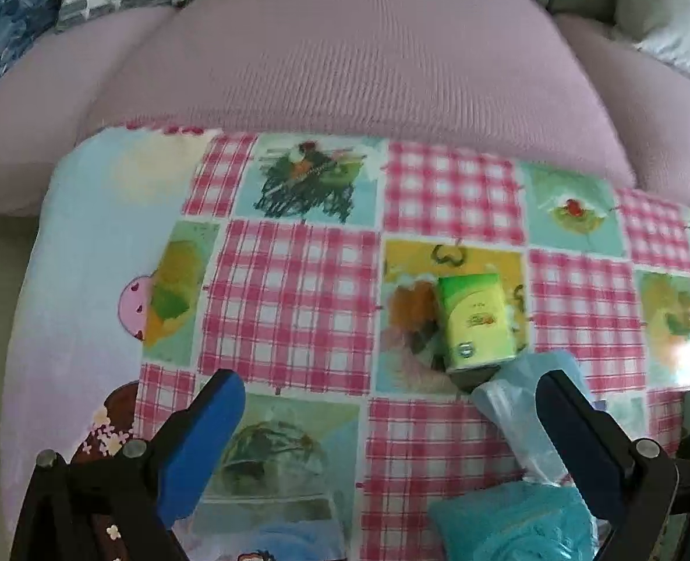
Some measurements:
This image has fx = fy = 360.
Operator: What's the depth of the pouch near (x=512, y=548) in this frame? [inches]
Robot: 4.6 inches
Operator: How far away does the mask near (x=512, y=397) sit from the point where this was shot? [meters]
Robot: 0.204 meters
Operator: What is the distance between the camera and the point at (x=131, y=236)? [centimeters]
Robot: 27.2 centimeters
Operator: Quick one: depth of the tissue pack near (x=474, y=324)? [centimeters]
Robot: 22.4 centimeters
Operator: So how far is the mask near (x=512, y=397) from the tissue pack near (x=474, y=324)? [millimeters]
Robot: 56 millimeters
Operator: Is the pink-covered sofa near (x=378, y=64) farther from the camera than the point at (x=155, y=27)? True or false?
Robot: false
